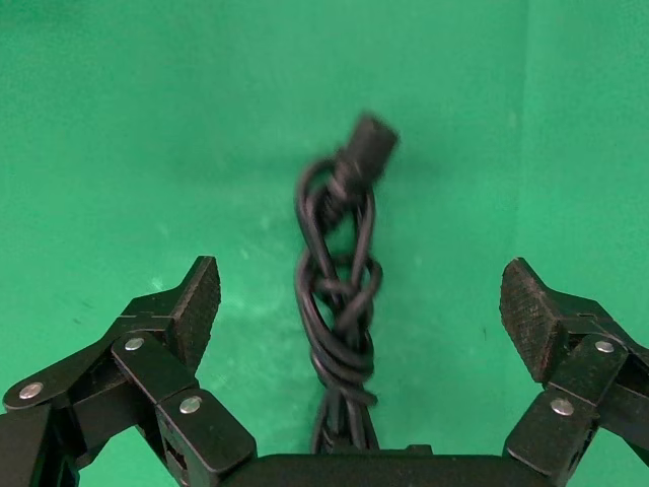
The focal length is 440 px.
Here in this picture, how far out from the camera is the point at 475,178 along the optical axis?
22.9 cm

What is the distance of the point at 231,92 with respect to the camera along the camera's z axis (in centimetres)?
22.7

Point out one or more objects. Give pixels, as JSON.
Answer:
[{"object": "power cord", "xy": [341, 305]}]

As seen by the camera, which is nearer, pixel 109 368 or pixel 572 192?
pixel 109 368

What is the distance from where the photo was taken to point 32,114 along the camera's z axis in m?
0.229

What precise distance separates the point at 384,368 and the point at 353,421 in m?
0.034

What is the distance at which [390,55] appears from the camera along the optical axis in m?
0.223

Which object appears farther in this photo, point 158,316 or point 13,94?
point 13,94

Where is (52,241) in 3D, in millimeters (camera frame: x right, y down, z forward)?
(-146, -1, 238)

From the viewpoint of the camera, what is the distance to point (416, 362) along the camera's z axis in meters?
0.250

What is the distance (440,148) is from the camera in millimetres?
228

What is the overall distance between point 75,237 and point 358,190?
15.4 cm

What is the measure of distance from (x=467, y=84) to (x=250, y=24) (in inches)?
4.46

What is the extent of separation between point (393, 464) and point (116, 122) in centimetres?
22.0

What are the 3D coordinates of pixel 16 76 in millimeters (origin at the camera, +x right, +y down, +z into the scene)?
(-156, -84, 225)

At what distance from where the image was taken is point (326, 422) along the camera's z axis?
248 millimetres

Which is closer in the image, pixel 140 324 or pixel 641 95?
pixel 140 324

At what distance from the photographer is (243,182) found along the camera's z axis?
23.4 cm
